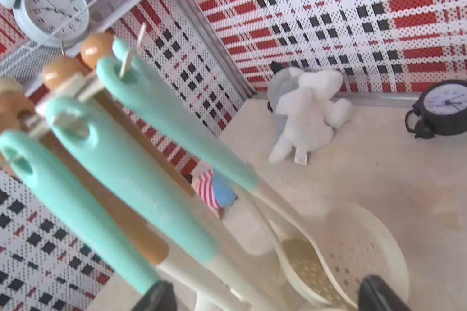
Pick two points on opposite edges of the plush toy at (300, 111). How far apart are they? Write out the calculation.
Physical size: about 15.8 cm
Endpoints: (273, 112), (351, 111)
Apparent size = sqrt((351 - 273)^2 + (112 - 111)^2) = 78 px
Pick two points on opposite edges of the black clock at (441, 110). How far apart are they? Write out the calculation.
Physical size: about 8.9 cm
Endpoints: (434, 84), (448, 135)
Apparent size = sqrt((448 - 434)^2 + (135 - 84)^2) = 53 px
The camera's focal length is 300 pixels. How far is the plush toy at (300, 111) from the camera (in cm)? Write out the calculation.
Distance from the camera = focal length * physical size / apparent size = 300 * 15.8 / 78 = 60.8 cm
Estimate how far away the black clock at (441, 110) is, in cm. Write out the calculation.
Distance from the camera = focal length * physical size / apparent size = 300 * 8.9 / 53 = 50.4 cm
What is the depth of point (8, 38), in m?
0.568
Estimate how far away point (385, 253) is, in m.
0.328
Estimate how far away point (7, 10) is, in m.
0.562
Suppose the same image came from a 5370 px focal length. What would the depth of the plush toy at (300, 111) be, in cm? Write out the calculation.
Distance from the camera = focal length * physical size / apparent size = 5370 * 15.8 / 78 = 1087.8 cm
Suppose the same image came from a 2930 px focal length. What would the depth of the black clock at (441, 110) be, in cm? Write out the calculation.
Distance from the camera = focal length * physical size / apparent size = 2930 * 8.9 / 53 = 492.0 cm
